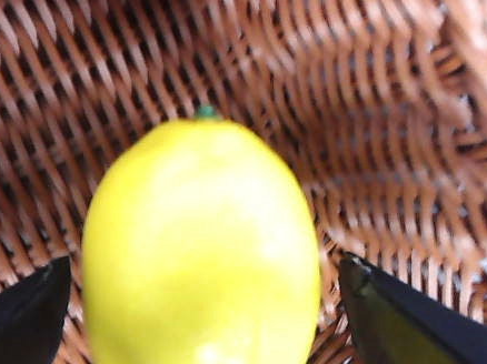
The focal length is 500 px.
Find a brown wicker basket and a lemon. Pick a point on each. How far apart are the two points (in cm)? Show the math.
Brown wicker basket: pixel (338, 27), depth ≈ 13.1 cm
Lemon: pixel (202, 276), depth ≈ 10.9 cm
Difference in the image plane ≈ 6.9 cm
Depth difference = 13.1 - 10.9 = 2.2 cm
Distance = sqrt(difference in the image plane^2 + depth difference^2) = sqrt(6.9^2 + 2.2^2) = 7.2 cm
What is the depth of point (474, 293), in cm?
13.7
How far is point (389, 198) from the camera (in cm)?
14.3
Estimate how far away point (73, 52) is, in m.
0.144
